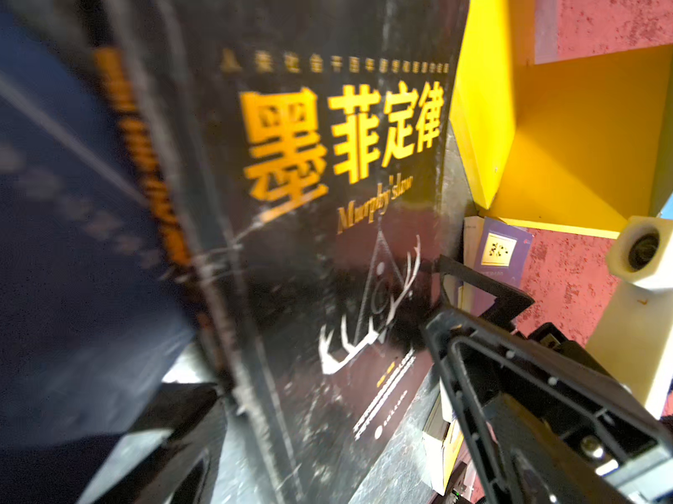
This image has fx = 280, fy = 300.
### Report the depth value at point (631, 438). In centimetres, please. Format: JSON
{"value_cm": 8.5}

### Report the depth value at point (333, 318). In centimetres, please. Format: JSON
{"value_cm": 10.6}

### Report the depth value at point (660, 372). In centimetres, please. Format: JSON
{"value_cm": 11.1}

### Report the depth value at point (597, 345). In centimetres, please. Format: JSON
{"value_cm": 14.9}

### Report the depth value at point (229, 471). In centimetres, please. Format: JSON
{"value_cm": 10.9}

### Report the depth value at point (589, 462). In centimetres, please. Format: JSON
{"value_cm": 9.0}

